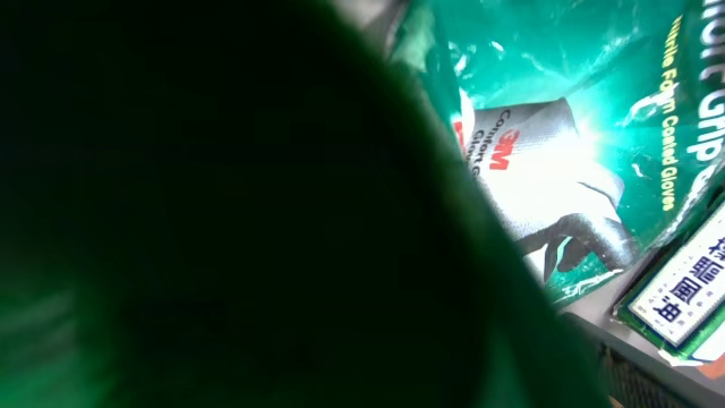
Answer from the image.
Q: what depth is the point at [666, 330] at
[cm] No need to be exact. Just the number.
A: 16
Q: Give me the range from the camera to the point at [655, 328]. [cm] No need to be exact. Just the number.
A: 17
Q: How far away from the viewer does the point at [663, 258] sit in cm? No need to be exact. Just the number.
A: 17
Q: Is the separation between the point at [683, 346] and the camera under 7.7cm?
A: nope
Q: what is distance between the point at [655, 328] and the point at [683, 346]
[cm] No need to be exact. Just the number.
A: 1
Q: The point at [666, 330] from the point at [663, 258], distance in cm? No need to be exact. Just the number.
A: 3
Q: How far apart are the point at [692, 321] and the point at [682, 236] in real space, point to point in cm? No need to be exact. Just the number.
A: 4
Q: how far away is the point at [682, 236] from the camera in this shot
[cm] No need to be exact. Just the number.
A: 16
